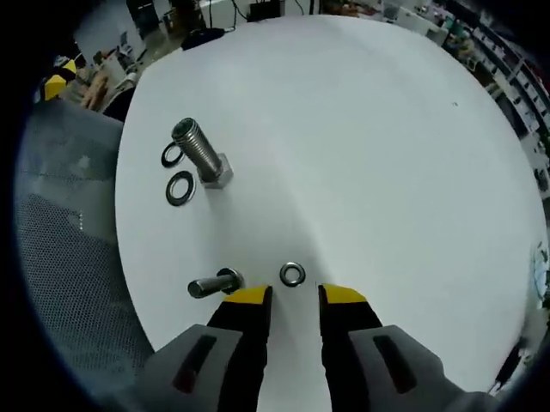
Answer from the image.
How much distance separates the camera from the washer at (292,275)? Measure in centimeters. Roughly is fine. 13 cm
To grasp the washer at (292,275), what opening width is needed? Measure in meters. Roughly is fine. 0.02 m
